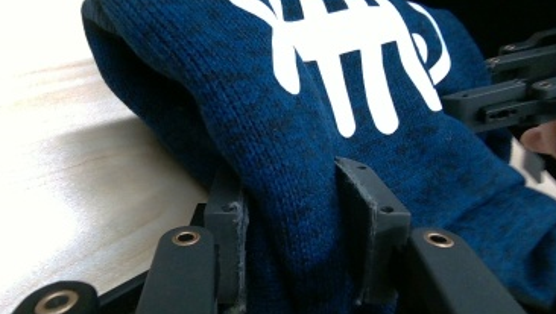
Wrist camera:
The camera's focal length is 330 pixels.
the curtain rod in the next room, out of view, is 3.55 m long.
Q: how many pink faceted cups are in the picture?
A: none
Q: For the spot at (336, 131) and the blue knit located at (298, 211), whose distance to the camera is larger?
A: The spot at (336, 131) is the more distant one.
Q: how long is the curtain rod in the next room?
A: 3.55 m
Q: In the actual world, the spot at (505, 84) is how far from the blue knit located at (298, 211)?
A: ~16.3 centimetres
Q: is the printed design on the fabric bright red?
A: no, it's white
Q: Estimate the distance between the camera and the spot at (365, 6).
A: The camera is 15.2 centimetres from the spot at (365, 6).
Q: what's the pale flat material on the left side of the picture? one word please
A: wood
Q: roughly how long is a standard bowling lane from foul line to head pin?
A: it's about 60 feet, or roughly 18.3 metres.
Q: Say the depth of the spot at (205, 140).
A: Around 10.1 centimetres.
